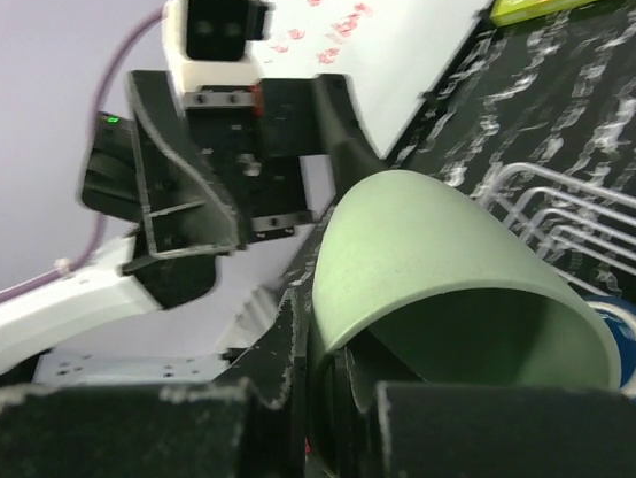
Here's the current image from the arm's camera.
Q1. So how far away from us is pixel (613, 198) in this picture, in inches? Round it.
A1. 13 in

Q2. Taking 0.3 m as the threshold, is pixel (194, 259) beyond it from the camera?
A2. yes

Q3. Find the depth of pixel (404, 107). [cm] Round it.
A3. 70 cm

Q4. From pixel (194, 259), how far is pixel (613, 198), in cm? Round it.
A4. 32 cm

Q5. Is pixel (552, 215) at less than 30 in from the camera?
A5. yes

